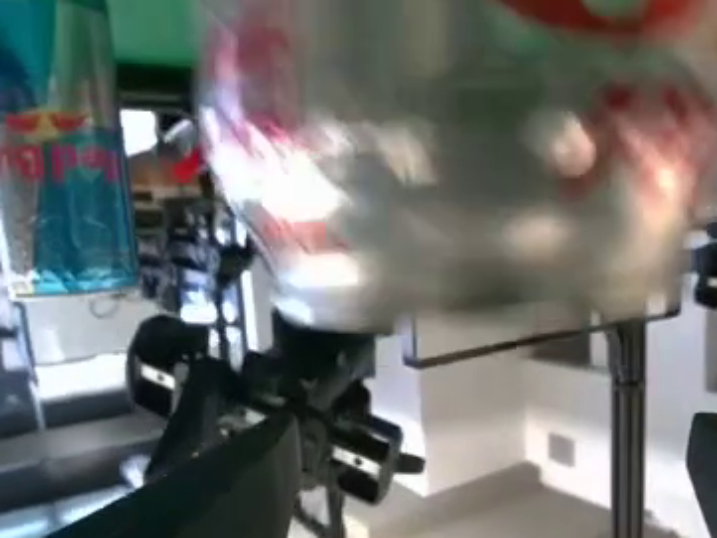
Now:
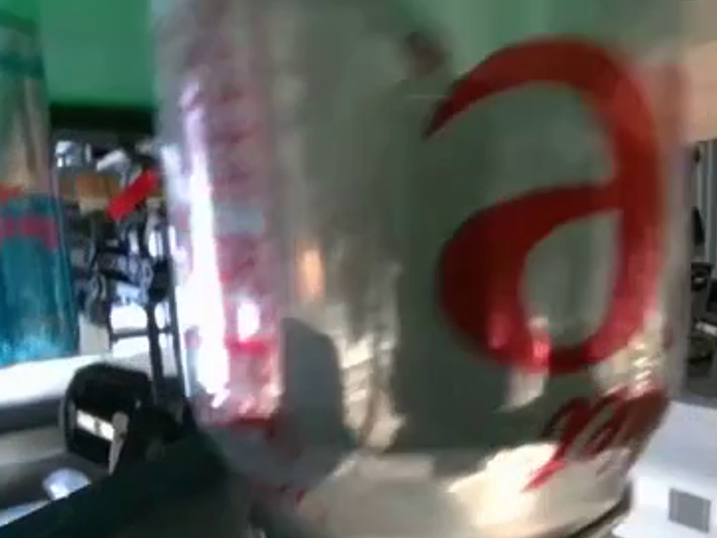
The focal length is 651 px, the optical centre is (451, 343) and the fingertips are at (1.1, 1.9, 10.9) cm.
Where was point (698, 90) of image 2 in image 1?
out of view
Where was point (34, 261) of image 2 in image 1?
[97, 191]
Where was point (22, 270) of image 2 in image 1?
[85, 200]
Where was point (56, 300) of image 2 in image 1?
[119, 235]
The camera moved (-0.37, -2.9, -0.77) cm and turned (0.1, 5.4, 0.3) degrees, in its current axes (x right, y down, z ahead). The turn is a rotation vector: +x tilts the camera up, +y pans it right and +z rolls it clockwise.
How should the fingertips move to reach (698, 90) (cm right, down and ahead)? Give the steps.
Same point in image 1: out of view, so can't triangulate
Estimated depth ≈ 22.9 cm
Right of the camera = (x - centre x) * depth / focal length = (698 - 451) * 22.9 / 651 = 8.7 cm
Down from the camera = (y - centre y) * depth / focal length = (90 - 343) * 22.9 / 651 = -8.9 cm
From the fingertips = (right, down, depth) - fingertips = (8.7, -8.9, 22.9) - (1.1, 1.9, 10.9) = (7.6, -10.8, 12.0) cm
Between the fingers? no
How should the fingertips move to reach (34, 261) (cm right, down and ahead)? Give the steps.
Same point in image 1: (97, 191)
Lens distortion: small
Corrected for the turn = (97, 191) rotated by (-0.1, -5.4, -0.3) degrees = (12, 185)
Disparity in y = 185 - 261 = -76 px
Pixels from centre = 185 - 343 = -158 px
Depth = (focal length * move down - pixels from centre * move ahead) / disparity = (651 * (-2.9) - (-158) * (-0.77)) / (-76) = (-1887.9 - 121.66) / (-76) = -2009.56 / (-76) = 26.4 cm
Right of the camera ≈ -17.1 cm
Down from the camera ≈ -3.4 cm
From the fingertips = (right, down, depth) - fingertips = (-17.1, -3.4, 26.4) - (1.1, 1.9, 10.9) = (-18.2, -5.3, 15.5) cm
Between the fingers? no
